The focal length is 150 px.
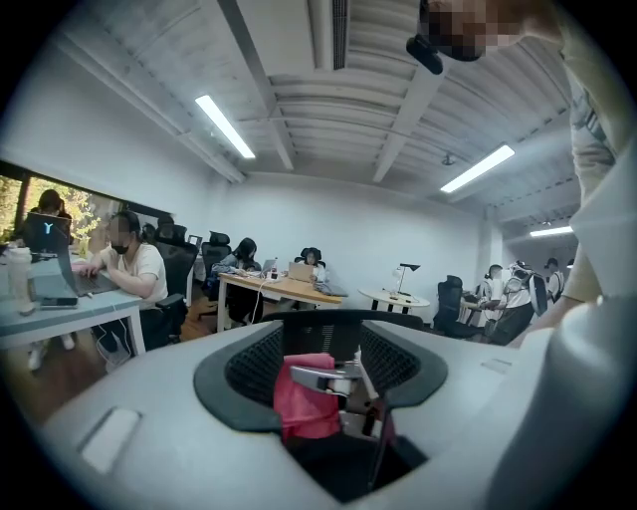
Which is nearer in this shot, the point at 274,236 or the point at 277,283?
the point at 277,283

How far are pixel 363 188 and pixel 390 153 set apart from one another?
92.8 centimetres

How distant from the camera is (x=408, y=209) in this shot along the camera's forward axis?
8.390 ft

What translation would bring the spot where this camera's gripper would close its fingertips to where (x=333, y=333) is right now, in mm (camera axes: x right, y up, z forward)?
(22, -147, 225)

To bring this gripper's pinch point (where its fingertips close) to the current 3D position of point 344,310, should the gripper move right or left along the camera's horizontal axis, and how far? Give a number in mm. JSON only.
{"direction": "right", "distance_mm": 51}

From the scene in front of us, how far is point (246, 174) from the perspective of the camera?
110.96 inches

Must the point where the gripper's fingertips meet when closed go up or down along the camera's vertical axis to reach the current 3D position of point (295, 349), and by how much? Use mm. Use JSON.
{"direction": "down", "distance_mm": 163}

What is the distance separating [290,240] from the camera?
2.687 m

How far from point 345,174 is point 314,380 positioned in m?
2.916

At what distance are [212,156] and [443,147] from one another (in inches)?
138.74

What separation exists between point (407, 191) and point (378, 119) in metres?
1.458

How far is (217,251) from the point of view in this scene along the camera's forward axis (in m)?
1.695

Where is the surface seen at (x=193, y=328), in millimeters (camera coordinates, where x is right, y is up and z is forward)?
(-1445, -880, 1279)

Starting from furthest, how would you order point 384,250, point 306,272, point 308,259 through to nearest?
point 384,250
point 308,259
point 306,272

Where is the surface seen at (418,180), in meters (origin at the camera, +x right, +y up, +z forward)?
(1.888, 1.360, 2.466)

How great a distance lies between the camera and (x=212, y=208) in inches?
110.29

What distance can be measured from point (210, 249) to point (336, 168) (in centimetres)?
245.3

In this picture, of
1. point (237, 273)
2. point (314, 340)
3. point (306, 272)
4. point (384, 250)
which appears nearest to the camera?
point (314, 340)

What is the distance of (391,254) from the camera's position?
2550 millimetres

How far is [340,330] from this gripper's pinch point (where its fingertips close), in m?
0.276

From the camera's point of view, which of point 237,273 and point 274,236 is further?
point 274,236

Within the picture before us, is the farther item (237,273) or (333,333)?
(237,273)

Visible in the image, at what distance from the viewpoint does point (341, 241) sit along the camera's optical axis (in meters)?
2.620

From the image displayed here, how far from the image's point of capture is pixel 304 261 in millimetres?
2271

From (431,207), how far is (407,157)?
113.7cm

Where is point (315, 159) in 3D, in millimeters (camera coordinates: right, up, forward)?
(-122, 1746, 2624)

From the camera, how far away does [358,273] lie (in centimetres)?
257.8
